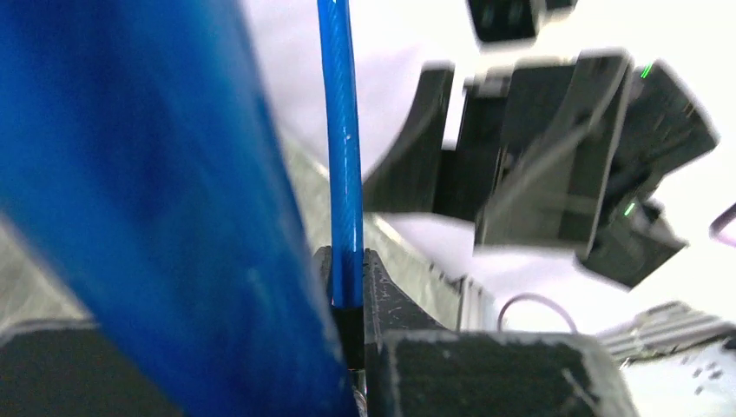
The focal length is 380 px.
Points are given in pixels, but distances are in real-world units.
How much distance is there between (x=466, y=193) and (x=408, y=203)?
40mm

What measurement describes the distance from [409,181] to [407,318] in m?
0.15

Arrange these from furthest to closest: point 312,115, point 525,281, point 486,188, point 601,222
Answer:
point 525,281
point 312,115
point 601,222
point 486,188

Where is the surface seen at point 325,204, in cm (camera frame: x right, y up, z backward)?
(-6.7, 1.0, -61.4)

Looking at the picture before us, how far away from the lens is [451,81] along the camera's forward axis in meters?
0.24

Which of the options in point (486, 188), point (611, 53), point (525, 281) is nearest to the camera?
point (611, 53)

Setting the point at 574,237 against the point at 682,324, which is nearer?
the point at 574,237

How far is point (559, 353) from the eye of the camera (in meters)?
0.03

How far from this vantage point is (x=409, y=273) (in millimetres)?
667

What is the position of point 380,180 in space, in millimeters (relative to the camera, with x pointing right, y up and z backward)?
(7, 16, -200)

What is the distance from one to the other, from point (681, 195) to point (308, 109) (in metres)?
0.61

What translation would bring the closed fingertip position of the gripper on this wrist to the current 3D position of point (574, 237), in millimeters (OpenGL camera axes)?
(108, 4, -34)

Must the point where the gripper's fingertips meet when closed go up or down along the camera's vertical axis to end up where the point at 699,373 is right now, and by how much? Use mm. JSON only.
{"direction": "down", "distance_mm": 151}

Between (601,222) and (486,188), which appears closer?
(486,188)

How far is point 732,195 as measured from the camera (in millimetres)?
564

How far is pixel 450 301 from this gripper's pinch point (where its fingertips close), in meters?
0.60

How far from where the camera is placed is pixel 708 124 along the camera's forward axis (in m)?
0.23

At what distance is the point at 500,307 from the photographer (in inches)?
31.74

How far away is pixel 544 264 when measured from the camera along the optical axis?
0.72m

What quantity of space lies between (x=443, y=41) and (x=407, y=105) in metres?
0.11

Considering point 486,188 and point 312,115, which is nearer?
point 486,188

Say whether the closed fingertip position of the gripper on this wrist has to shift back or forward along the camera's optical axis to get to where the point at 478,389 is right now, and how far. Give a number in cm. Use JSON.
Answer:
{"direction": "back", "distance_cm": 11.8}

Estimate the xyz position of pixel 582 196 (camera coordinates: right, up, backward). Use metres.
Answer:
(0.105, 0.007, -0.182)

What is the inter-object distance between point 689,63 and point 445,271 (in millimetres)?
510

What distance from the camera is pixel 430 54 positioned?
545mm

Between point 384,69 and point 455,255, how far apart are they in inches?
15.29

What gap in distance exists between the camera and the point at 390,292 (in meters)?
0.10
